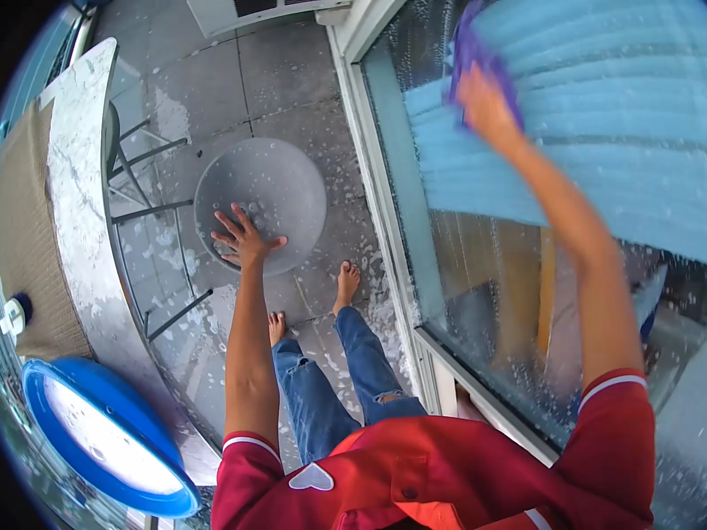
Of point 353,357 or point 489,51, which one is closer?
point 489,51

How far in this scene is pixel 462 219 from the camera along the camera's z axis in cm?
56.6

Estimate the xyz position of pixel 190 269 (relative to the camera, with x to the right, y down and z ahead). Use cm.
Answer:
(-61.0, 1.3, 88.0)

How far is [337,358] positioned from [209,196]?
2.909 ft

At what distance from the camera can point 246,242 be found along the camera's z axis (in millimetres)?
481

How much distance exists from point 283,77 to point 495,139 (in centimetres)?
84.3

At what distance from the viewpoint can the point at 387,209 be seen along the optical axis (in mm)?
915

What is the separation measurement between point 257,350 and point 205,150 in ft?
2.65

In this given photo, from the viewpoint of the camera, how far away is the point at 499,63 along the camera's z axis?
0.931 ft

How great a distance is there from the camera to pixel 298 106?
85.0 cm

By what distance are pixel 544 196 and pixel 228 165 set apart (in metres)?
0.53

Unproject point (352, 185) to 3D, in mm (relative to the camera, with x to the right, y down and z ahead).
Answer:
(-8, -292, 972)

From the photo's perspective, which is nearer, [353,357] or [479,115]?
[479,115]

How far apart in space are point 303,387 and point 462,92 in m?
0.74

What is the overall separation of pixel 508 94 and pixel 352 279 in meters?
0.84

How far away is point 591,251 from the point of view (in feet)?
0.64

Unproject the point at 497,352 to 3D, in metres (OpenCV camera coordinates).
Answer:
(0.347, 0.216, 0.572)

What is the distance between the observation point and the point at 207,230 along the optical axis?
0.49 metres

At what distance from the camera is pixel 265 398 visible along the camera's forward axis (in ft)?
0.87

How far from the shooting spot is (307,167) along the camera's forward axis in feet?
1.65
